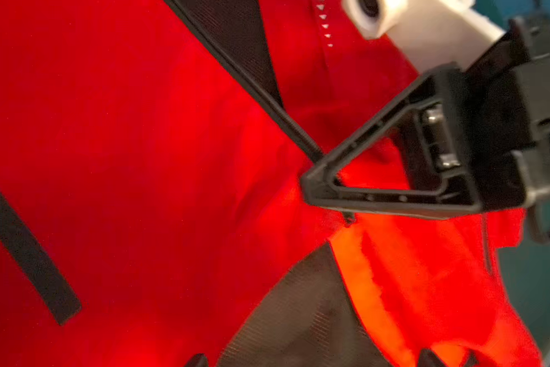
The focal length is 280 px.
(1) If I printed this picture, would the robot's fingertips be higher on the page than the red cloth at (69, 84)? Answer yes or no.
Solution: No
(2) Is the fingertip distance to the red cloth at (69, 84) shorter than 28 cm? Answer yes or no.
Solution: Yes
